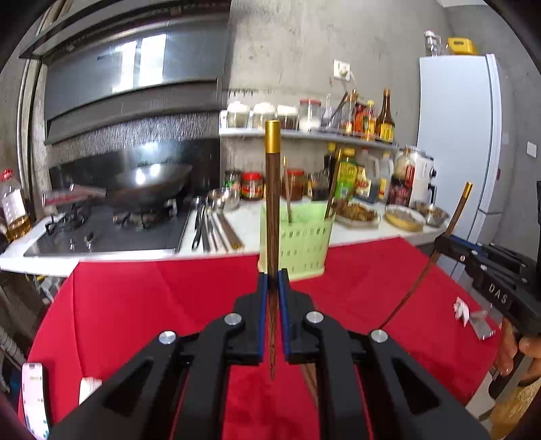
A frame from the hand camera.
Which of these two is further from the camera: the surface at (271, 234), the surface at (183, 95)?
the surface at (183, 95)
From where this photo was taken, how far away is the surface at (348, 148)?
84.2 centimeters
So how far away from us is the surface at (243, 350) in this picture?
6.5 centimeters
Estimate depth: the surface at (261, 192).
83.5 centimeters
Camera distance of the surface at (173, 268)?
42.7 centimeters
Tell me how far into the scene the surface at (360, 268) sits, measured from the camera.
46.2 centimeters
